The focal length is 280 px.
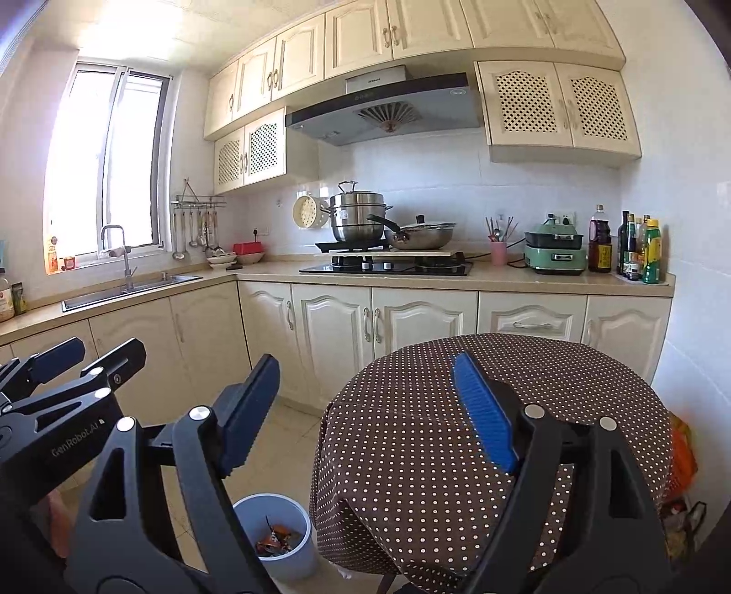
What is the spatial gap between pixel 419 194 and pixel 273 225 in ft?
3.60

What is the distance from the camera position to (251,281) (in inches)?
53.75

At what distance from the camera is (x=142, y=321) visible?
0.91 m

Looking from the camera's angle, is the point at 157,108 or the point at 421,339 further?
the point at 157,108

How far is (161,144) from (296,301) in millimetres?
1535

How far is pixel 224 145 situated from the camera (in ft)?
5.49

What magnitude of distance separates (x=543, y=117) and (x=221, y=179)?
1981 mm

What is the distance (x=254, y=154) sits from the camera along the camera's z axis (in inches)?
61.22

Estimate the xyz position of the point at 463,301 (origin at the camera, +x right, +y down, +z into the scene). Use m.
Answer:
(0.328, 0.069, 0.923)

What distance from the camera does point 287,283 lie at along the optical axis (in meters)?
1.26

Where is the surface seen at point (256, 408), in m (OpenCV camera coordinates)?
(-0.038, 0.044, 0.085)

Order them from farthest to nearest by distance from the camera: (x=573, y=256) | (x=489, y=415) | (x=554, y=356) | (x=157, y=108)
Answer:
(x=157, y=108), (x=573, y=256), (x=554, y=356), (x=489, y=415)

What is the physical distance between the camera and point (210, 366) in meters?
1.25

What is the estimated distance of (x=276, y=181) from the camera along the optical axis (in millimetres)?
1640

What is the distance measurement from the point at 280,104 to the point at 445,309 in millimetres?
1423

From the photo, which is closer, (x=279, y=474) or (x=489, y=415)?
(x=489, y=415)

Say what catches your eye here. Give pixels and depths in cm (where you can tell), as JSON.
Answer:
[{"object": "orange bag", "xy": [683, 452]}, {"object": "brown polka-dot cloth", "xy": [434, 442], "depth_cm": 29.9}]

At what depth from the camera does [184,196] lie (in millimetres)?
1561
